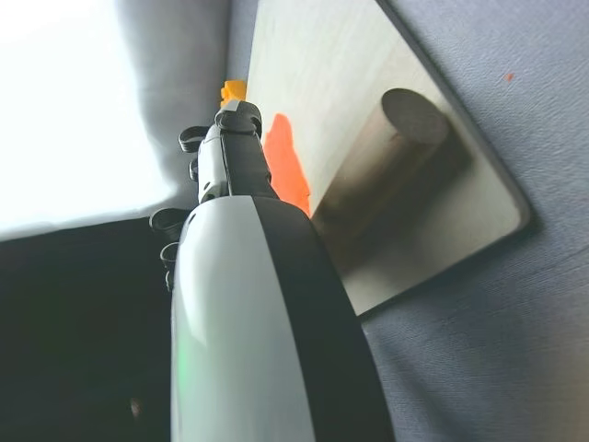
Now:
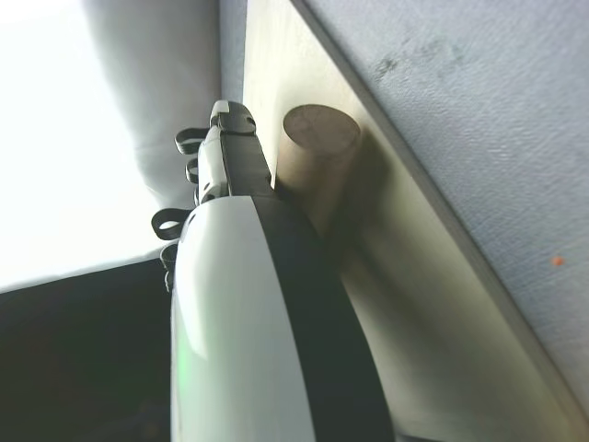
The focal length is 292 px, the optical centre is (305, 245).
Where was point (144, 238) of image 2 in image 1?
[139, 191]
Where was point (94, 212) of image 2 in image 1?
[93, 157]
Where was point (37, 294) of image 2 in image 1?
[29, 243]
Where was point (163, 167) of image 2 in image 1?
[164, 113]
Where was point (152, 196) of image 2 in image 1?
[151, 145]
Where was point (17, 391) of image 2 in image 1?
[5, 342]
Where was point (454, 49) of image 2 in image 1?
out of view
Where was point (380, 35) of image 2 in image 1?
out of view
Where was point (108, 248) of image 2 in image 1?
[103, 199]
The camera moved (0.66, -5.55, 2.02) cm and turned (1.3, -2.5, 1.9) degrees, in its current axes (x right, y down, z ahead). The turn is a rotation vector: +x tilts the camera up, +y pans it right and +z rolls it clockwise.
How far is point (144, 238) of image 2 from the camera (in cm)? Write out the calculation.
In image 1: (139, 191)
Lens distortion: small
Without the rotation = (139, 191) rotated by (-1.3, 2.5, -1.9) degrees = (154, 204)
Shift in y = 204 - 238 = -34 px
Pixels from centre = 204 - 245 = -41 px
Depth = (focal length * move down - pixels from centre * move ahead) / shift = (292 * (-5.55) - (-41) * 2.02) / (-34) = (-1620.6 - (-82.82)) / (-34) = -1537.78 / (-34) = 45.2 cm
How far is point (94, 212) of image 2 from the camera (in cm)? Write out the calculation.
In image 1: (93, 157)
Lens distortion: too large to triangulate
Depth by eye ≈ 37.0 cm
